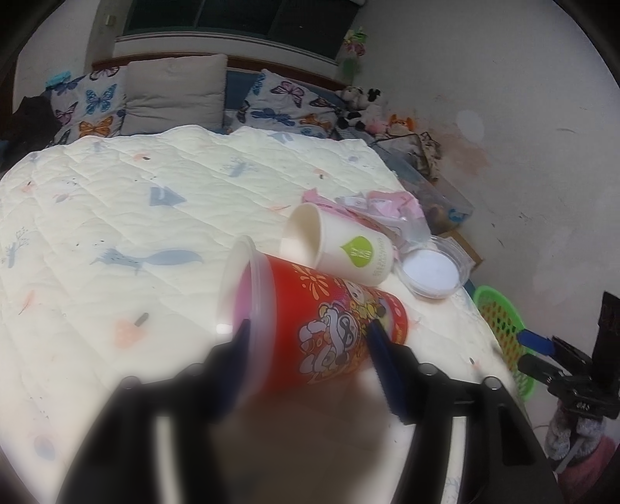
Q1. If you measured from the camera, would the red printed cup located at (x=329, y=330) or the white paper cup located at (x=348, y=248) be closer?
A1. the red printed cup

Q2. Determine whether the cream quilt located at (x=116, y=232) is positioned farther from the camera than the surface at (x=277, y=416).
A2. yes

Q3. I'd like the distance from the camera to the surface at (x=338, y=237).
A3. 16.4 cm

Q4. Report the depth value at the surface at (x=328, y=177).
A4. 36.9 cm

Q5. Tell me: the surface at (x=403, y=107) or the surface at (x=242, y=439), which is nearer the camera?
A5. the surface at (x=242, y=439)

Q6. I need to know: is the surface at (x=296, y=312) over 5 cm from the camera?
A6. yes

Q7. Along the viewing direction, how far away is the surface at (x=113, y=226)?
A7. 17.3 cm

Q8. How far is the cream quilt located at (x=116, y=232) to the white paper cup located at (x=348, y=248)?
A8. 21.2 cm

